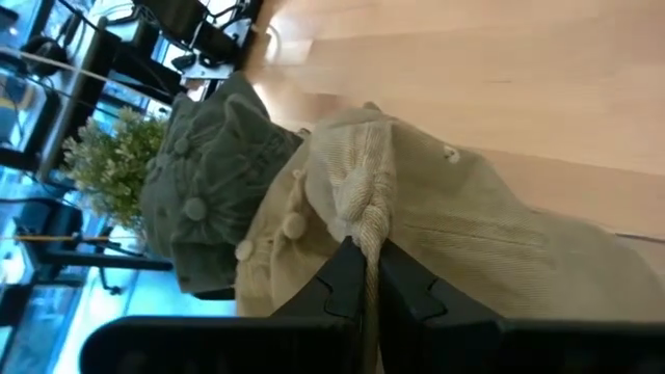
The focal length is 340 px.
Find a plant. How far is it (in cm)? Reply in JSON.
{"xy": [107, 159], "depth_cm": 44.6}
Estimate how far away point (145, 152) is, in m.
0.465
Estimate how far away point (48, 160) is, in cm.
85.1
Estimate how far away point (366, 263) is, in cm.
8.8
